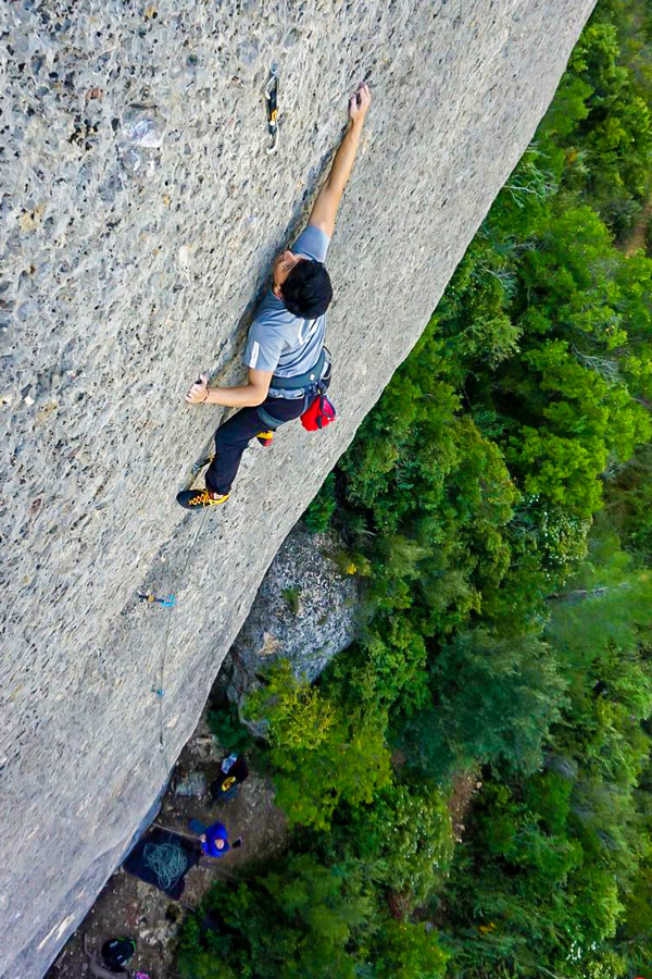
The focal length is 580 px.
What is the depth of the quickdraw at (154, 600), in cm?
396.1
